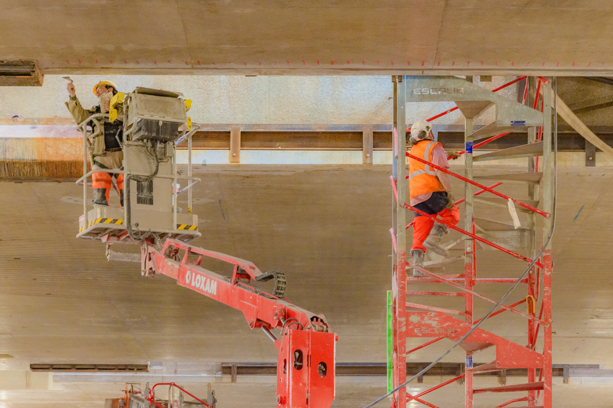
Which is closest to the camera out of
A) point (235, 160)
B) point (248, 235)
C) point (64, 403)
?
point (235, 160)

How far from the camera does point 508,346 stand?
16.5m

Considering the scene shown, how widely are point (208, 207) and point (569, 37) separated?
11422 millimetres

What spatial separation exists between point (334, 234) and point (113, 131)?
8.12 meters

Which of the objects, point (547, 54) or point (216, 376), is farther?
point (216, 376)

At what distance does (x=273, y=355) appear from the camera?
120ft

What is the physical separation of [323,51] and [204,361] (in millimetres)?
24809

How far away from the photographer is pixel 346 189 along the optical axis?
77.2ft

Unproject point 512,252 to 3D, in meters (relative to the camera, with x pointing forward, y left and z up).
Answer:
(16.83, -2.57, -0.60)

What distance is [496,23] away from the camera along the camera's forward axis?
1385cm

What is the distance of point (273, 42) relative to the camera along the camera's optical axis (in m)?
14.6

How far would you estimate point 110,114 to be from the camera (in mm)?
18234

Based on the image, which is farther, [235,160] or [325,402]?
[235,160]

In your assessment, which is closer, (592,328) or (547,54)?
(547,54)

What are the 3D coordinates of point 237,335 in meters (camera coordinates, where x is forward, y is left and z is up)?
(33.72, 1.72, -3.28)

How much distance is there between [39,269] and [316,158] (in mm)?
8455

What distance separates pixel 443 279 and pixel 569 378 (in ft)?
79.3

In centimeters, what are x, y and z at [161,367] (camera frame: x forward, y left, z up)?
(3891, 418, -473)

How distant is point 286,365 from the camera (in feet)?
43.0

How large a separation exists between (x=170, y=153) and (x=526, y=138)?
727cm

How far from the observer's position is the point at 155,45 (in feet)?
47.8

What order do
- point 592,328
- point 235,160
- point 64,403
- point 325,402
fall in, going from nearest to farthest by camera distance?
point 325,402 → point 235,160 → point 592,328 → point 64,403

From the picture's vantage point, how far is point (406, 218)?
1024 inches
